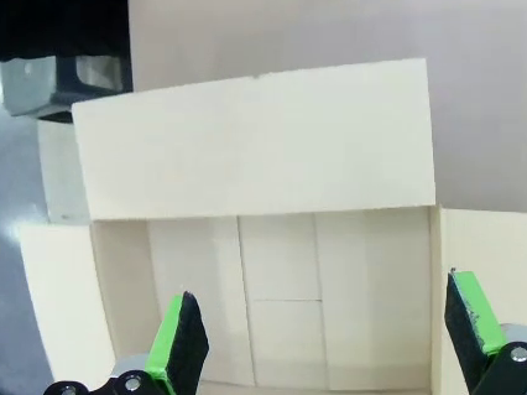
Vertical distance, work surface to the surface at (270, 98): 4.6 inches
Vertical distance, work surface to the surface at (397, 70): 4.7 inches
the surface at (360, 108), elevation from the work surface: 4.6 inches
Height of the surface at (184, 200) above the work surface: 4.3 inches
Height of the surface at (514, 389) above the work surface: 15.6 inches
